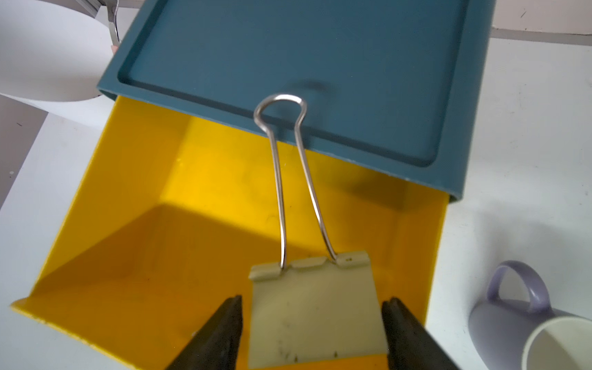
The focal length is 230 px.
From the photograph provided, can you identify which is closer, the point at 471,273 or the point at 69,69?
the point at 471,273

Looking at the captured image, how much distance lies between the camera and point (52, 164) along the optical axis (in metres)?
0.414

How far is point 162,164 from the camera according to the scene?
6.86 inches

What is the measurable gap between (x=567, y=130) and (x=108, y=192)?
0.496 metres

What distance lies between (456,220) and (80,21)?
20.26 inches

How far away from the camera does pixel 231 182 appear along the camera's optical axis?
176 millimetres

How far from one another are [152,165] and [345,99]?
14.0cm

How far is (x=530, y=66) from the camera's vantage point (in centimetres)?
30.7

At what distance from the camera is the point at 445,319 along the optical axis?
265 millimetres

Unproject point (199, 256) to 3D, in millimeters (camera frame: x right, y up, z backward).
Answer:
(-68, -46, -169)

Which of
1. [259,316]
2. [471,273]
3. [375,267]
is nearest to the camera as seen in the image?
[259,316]

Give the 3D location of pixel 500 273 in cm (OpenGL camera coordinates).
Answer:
(20.3, -8.1, -22.0)

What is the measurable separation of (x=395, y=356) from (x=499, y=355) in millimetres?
196

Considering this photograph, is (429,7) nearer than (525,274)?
Yes

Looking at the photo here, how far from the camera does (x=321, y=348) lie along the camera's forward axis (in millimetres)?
74

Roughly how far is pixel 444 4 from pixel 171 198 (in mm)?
203

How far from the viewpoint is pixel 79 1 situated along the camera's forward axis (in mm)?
479

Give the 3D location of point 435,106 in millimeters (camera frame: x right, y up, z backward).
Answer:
(60, 31, -95)

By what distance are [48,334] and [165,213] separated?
13.71 inches

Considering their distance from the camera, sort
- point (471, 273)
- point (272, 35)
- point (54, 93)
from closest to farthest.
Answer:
point (272, 35) → point (471, 273) → point (54, 93)

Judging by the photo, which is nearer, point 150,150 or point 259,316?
point 259,316

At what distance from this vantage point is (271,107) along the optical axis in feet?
0.361

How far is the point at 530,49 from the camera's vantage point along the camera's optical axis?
1.024 feet
